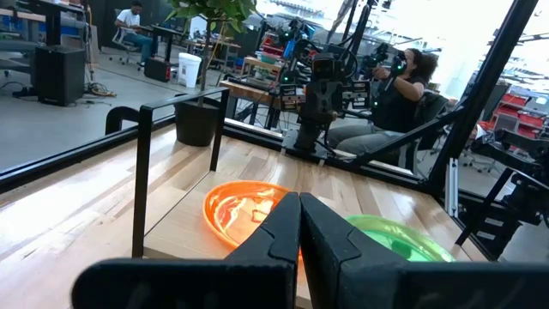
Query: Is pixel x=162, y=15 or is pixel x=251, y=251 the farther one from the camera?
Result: Pixel x=162, y=15.
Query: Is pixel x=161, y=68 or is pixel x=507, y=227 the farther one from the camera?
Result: Pixel x=161, y=68.
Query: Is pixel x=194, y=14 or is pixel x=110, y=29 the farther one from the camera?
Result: Pixel x=110, y=29.
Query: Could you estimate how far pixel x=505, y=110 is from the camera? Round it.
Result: 14 feet.
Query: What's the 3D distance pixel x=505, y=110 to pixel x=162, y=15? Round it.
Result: 20 feet.
